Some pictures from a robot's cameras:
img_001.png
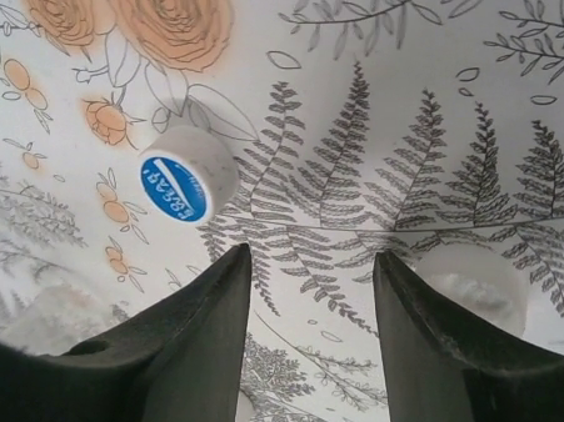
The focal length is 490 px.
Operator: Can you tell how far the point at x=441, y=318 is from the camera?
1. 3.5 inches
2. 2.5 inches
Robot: 1. 3.5 inches
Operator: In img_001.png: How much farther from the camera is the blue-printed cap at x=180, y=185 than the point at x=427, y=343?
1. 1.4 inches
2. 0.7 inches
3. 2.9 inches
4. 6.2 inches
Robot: 3. 2.9 inches
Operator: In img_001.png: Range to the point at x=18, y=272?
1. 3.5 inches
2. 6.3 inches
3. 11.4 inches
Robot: 3. 11.4 inches
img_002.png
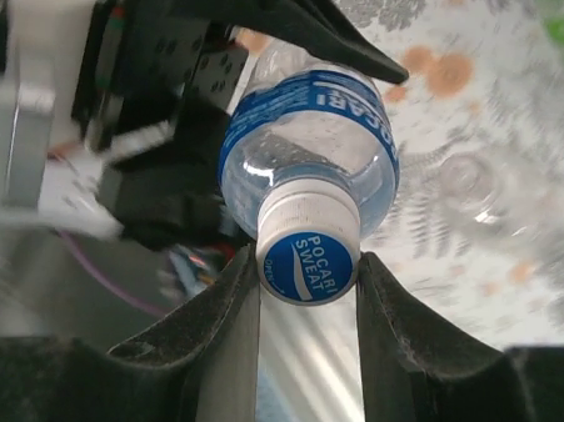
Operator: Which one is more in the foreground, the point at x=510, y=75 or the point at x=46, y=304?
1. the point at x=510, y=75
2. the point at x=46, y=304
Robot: 1. the point at x=510, y=75
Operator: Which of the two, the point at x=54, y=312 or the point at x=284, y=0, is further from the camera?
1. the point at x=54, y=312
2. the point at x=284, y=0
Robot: 1. the point at x=54, y=312
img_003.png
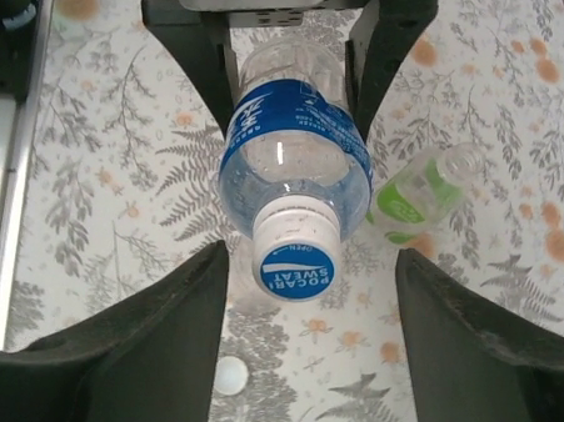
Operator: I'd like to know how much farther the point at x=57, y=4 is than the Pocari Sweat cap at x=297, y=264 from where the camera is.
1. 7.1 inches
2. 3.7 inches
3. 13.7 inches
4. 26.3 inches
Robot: 3. 13.7 inches
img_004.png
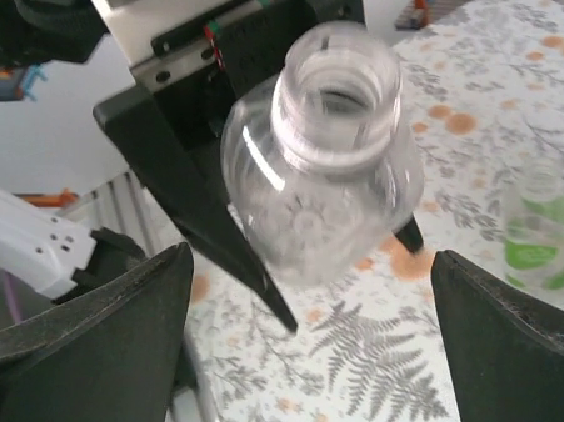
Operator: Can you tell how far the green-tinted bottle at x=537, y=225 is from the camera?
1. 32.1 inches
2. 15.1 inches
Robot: 2. 15.1 inches
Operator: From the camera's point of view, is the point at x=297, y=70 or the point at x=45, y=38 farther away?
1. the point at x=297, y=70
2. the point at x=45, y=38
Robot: 2. the point at x=45, y=38
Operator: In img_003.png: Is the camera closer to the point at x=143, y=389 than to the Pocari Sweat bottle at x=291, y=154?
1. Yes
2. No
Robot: 1. Yes
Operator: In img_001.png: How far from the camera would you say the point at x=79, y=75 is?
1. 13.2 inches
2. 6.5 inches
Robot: 2. 6.5 inches
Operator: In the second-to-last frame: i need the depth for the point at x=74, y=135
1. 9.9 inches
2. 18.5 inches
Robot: 2. 18.5 inches
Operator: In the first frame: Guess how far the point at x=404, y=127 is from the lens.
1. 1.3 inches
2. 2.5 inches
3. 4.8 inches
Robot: 3. 4.8 inches
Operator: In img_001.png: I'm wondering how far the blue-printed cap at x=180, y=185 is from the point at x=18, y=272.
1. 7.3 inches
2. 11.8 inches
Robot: 1. 7.3 inches
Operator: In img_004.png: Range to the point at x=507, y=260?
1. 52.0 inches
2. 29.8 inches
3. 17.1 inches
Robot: 3. 17.1 inches
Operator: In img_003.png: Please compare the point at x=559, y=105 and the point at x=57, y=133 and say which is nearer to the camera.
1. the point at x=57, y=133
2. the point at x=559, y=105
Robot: 1. the point at x=57, y=133
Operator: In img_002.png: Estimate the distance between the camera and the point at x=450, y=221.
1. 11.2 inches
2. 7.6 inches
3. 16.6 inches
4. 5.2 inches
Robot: 3. 16.6 inches
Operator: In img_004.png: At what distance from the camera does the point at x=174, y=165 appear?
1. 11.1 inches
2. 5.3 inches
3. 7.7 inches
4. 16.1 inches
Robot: 3. 7.7 inches
